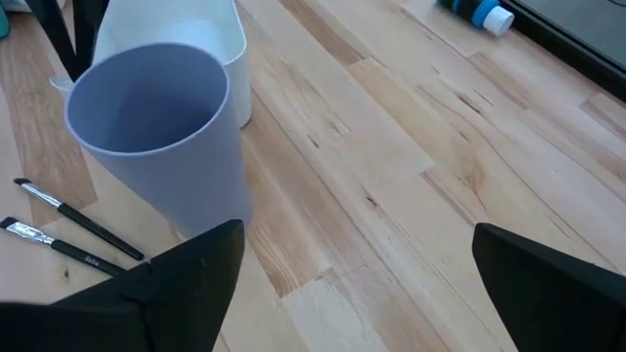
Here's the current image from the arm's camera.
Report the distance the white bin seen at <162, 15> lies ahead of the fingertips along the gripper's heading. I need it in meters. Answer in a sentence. Looking down the gripper's axis, the fingertips are behind the white bin seen at <162, 15> by 0.337 meters.
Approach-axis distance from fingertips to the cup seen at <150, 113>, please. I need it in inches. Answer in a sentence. Counting only the direction the gripper points, the cup seen at <150, 113> is ahead of the jaw tips by 4.1 inches.
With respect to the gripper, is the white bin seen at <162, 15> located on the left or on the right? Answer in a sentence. To center on the white bin seen at <162, 15>, the arm must translate left.
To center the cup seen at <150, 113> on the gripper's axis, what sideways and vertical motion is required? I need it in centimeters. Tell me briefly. Move 11.6 centimeters left and 2.1 centimeters up.
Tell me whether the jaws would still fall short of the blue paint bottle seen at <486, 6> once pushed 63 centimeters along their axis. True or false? false
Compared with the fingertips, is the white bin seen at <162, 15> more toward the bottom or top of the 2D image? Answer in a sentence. The white bin seen at <162, 15> is closer to the top edge than the fingertips.
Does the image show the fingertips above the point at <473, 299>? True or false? True.
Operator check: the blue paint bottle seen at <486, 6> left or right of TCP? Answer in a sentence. Horizontally, the blue paint bottle seen at <486, 6> is offset from the gripper to the right.
